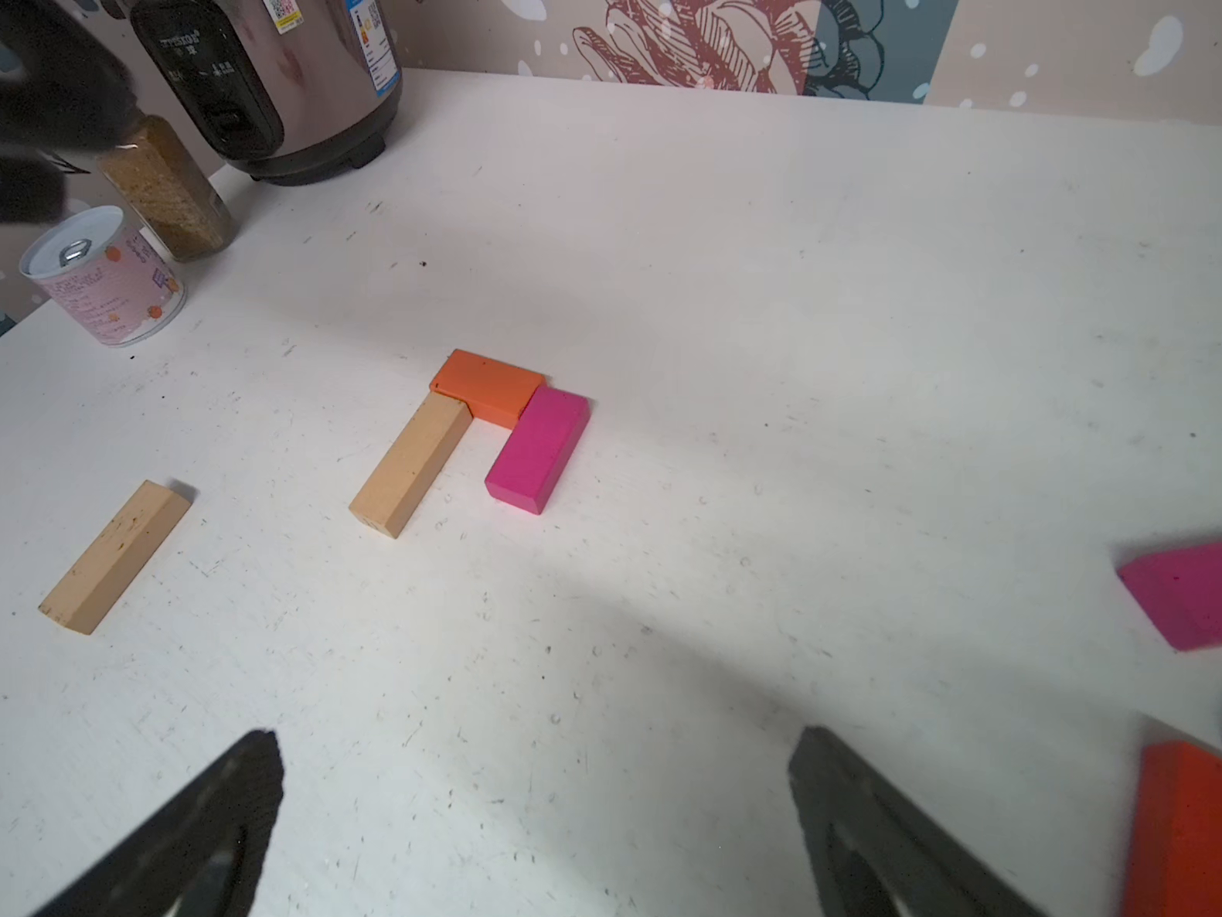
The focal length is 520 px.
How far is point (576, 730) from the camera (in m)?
0.199
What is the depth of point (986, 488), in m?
0.219
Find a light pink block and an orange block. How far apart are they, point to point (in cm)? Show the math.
Light pink block: at (549, 430), depth ~ 25.8 cm
Orange block: at (497, 388), depth ~ 28.0 cm
Gap across the image ~ 3.5 cm
Depth gap = 28.0 - 25.8 = 2.2 cm
Distance = sqrt(gap across the image**2 + depth gap**2) = sqrt(3.5**2 + 2.2**2) = 4.1 cm
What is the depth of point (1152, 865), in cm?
14.8
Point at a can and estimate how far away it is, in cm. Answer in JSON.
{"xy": [95, 265], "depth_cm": 35.4}
